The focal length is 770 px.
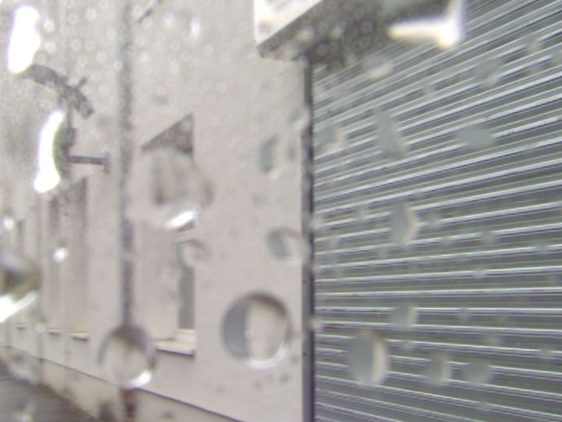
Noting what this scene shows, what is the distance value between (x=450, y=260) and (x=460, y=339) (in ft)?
1.34

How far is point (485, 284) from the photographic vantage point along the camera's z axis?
158 inches

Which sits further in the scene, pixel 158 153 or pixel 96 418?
pixel 96 418

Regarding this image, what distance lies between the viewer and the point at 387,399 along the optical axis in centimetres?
464

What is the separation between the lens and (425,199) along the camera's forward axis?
447cm

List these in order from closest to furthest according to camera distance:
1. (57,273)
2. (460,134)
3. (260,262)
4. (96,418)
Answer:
1. (460,134)
2. (260,262)
3. (96,418)
4. (57,273)

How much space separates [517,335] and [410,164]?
1.21 metres

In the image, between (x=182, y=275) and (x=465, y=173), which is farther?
(x=182, y=275)

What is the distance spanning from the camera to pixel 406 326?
4.56 metres

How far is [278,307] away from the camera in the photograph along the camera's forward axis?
597 centimetres

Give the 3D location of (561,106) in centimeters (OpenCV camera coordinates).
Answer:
(122, -43, 366)

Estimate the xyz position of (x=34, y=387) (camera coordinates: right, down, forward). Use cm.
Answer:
(-450, 306, 1341)

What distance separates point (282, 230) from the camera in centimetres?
599

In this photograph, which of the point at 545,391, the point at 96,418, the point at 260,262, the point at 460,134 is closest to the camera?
the point at 545,391

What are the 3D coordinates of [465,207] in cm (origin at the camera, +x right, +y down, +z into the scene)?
(94, 0, 415)

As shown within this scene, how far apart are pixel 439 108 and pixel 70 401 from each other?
29.7 ft

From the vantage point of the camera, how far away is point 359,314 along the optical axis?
5.03 metres

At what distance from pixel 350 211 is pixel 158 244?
452 centimetres

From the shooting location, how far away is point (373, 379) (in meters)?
4.77

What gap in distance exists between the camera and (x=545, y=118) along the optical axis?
12.4 feet

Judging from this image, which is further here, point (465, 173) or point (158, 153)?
point (158, 153)

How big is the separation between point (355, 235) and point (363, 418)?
46.9 inches

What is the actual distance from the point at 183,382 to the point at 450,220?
4.28m
